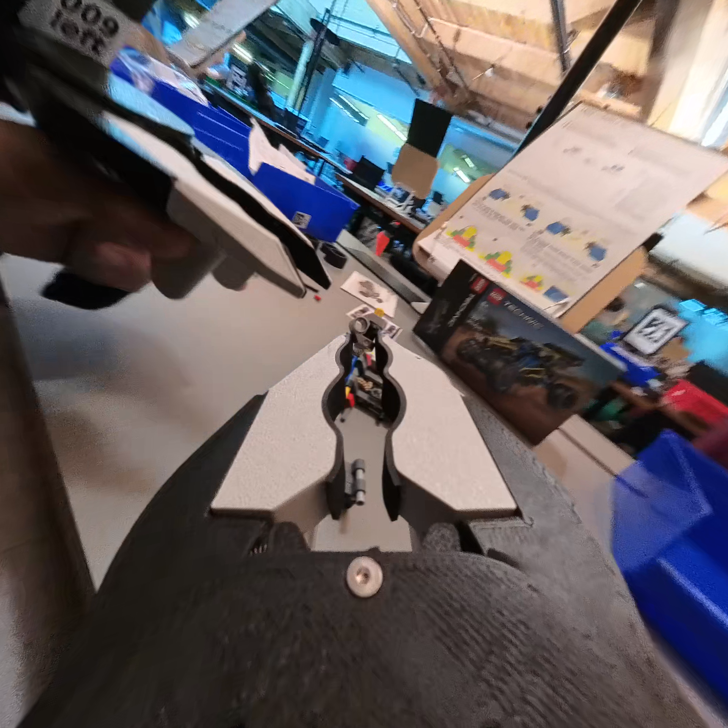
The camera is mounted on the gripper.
Euclidean the surface at x=24, y=562–the surface at x=174, y=408 = 9.3 centimeters
the surface at x=308, y=376 range from camera = 10.2 centimeters
dist the surface at x=626, y=338 to the surface at x=338, y=41 = 548.1 centimeters
farther from viewpoint the surface at x=174, y=408 vs the surface at x=195, y=75 = The surface at x=195, y=75
